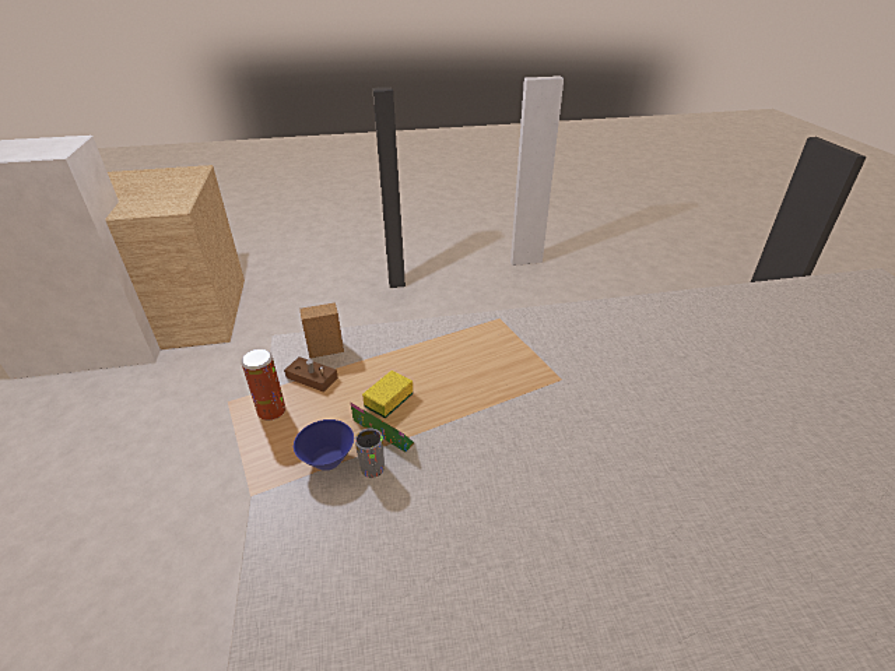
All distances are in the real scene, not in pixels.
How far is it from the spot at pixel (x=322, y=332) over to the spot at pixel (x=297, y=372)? About 100 millimetres.
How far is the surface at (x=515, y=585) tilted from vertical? About 90°.
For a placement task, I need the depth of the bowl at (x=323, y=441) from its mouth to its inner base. About 42 millimetres.
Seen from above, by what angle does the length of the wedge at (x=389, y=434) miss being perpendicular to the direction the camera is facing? About 37°.
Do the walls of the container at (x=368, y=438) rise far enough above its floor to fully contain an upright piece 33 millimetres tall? Yep.
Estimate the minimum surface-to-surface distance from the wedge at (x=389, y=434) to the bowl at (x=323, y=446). About 43 millimetres.
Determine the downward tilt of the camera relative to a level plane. About 37°.
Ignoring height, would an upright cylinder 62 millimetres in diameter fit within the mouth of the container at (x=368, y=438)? Nope.
